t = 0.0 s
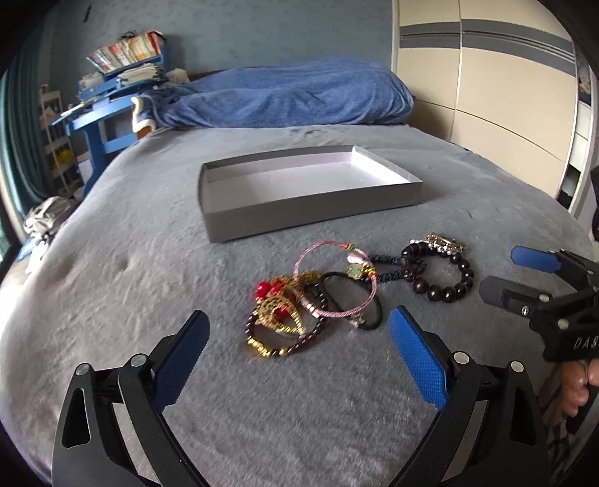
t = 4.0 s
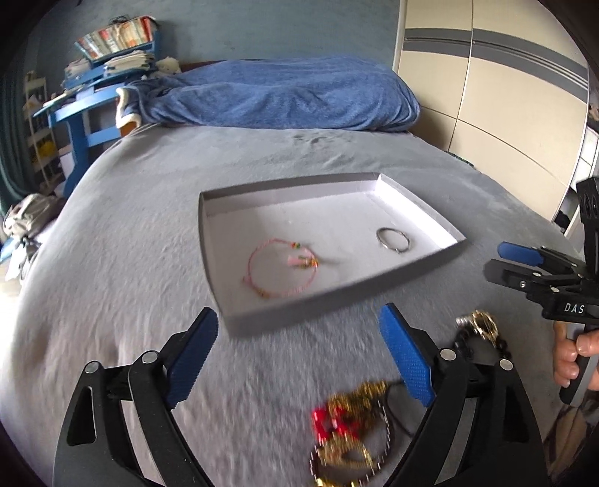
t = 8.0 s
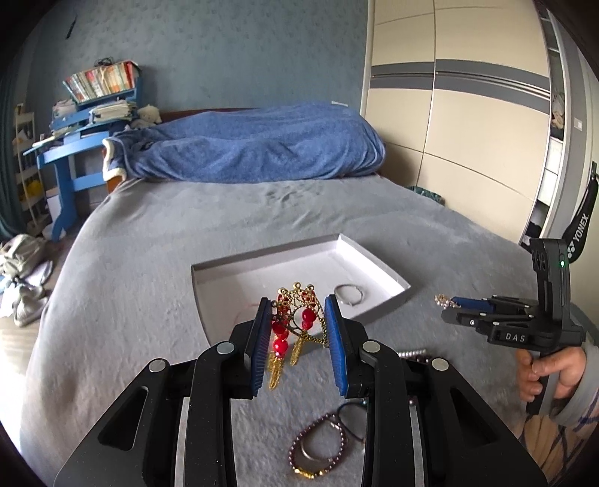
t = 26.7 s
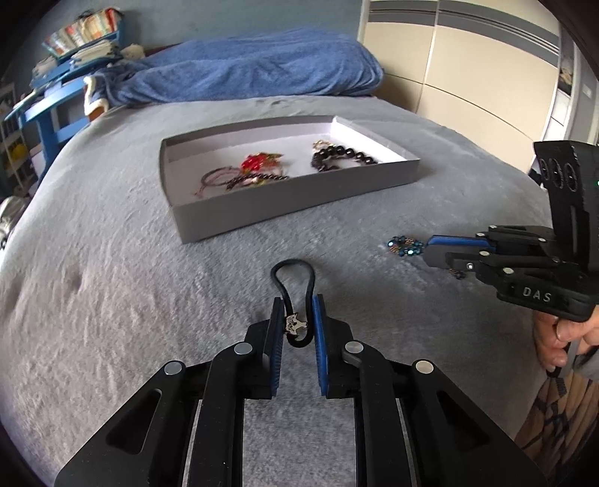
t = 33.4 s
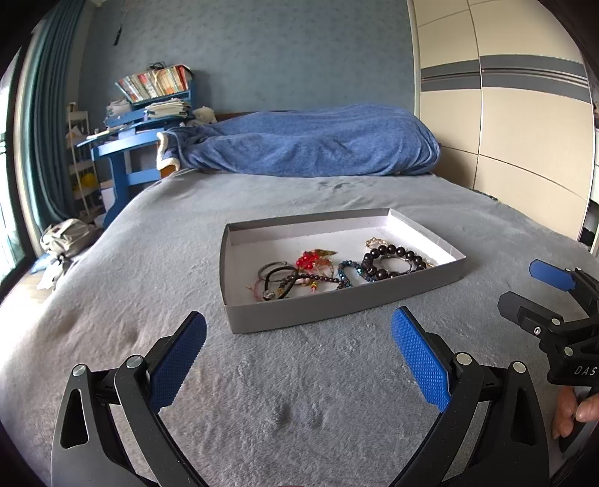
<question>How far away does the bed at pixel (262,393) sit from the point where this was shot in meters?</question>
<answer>0.141 meters</answer>
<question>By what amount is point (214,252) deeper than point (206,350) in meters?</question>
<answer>0.156 meters</answer>
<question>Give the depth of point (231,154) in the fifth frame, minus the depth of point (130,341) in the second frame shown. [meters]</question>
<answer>0.790 meters</answer>
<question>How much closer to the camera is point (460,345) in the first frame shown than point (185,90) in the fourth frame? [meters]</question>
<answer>0.549 meters</answer>
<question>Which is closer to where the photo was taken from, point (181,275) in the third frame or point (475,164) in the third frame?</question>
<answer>point (181,275) in the third frame</answer>
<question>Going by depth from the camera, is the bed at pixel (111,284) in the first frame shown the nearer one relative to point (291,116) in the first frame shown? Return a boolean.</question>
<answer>true</answer>
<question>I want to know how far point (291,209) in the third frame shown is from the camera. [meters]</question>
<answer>0.647 meters</answer>
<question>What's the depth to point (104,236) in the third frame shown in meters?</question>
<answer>0.408 meters</answer>
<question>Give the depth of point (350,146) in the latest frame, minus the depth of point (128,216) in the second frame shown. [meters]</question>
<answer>0.732 meters</answer>
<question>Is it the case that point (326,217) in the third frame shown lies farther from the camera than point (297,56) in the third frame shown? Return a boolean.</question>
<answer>false</answer>
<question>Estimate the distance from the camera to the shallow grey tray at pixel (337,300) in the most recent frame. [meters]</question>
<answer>0.199 meters</answer>
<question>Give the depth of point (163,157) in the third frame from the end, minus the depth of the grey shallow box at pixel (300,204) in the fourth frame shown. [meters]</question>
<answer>0.607 meters</answer>
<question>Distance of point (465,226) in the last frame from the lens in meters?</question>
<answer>0.437 meters</answer>
